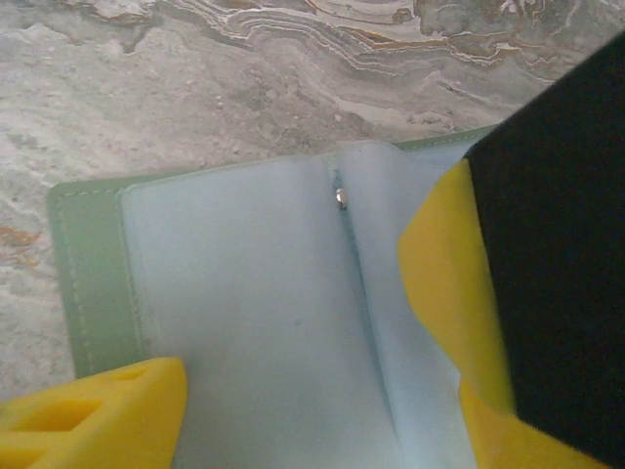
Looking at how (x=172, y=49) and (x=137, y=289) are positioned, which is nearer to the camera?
(x=137, y=289)

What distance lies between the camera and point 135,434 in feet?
0.230

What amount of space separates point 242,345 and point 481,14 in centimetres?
16.3

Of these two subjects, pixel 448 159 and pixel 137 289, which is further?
pixel 448 159

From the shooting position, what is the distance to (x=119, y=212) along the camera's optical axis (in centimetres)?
11.0

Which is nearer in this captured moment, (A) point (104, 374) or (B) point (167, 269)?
(A) point (104, 374)

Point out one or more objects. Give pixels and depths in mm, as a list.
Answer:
- black slab (558, 274): 44 mm

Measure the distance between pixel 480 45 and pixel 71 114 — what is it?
0.505ft

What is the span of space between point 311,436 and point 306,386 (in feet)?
0.043

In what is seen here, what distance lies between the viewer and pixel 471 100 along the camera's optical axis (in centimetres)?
14.8

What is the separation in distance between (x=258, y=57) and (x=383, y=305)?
0.312 ft

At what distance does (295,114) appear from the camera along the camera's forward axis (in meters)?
0.131

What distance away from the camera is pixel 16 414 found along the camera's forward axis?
6.4 cm

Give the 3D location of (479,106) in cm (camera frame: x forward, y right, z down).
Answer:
(14.8, 6.3, -5.0)

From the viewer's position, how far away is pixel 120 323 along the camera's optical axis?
0.340 ft

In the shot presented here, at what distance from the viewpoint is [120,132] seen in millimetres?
118

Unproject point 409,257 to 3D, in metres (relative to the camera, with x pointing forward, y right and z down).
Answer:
(0.075, 0.018, 0.004)

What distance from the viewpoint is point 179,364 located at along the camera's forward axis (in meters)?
0.090
